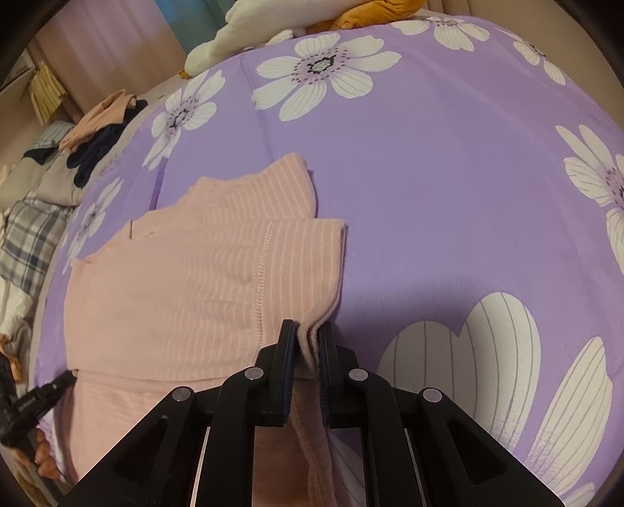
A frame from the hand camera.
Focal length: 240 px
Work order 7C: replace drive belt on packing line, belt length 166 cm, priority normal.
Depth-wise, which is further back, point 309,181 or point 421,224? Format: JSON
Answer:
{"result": "point 309,181"}
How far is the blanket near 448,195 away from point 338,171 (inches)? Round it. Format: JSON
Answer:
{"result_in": 3}
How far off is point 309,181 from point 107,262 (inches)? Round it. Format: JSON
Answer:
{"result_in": 10}
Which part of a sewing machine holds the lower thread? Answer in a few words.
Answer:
The bobbin
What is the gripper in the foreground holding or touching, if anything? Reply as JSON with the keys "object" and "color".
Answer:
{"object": "folded ribbed fabric", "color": "pink"}
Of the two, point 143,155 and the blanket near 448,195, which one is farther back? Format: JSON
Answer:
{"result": "point 143,155"}
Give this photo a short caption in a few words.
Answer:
Robot gripper folding laundry on a bed
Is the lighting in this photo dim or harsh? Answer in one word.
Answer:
Dim
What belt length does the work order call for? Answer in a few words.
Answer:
166 cm
